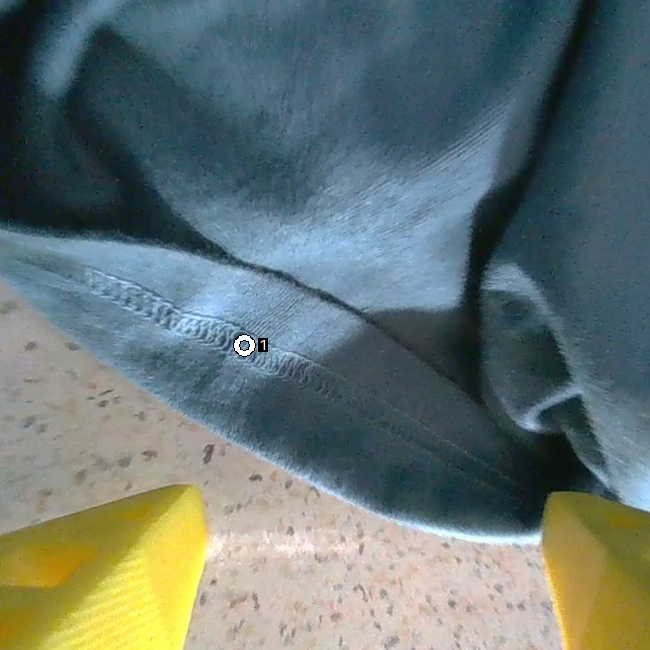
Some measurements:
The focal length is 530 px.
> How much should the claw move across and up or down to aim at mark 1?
26 mm to the left; 20 mm up
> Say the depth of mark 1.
about 108 mm
